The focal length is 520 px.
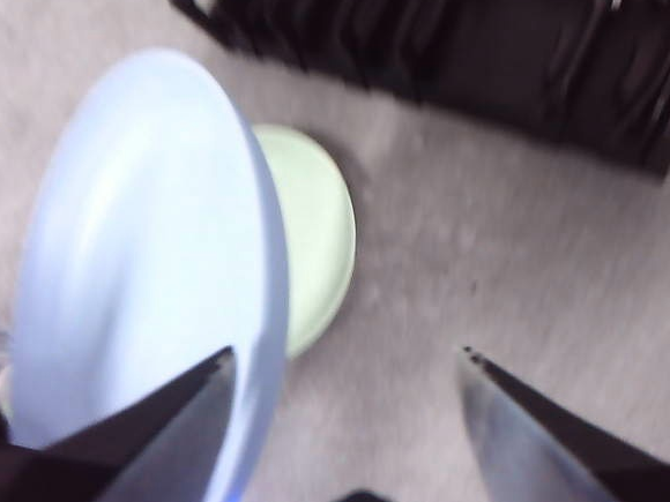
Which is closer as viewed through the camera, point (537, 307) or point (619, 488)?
point (619, 488)

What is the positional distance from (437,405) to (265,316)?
0.872ft

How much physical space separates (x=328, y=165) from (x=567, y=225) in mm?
185

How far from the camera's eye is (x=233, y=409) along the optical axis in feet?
0.42

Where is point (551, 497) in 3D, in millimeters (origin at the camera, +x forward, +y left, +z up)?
(86, -37, -42)

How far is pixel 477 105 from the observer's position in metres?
0.38

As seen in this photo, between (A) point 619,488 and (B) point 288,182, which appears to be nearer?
(A) point 619,488

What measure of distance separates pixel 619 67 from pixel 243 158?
0.30m

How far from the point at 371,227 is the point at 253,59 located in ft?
0.70

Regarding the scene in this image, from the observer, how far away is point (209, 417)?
10.8 centimetres

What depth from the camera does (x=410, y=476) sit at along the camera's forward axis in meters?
0.37

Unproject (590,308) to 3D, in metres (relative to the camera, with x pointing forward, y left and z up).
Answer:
(0.338, -0.169, -0.038)

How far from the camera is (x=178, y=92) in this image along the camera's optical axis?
0.739ft

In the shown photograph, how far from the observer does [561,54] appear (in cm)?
35.5

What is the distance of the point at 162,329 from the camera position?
229mm

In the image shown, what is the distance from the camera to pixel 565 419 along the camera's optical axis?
0.09 meters

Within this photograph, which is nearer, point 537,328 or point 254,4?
point 537,328

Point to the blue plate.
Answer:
(139, 237)
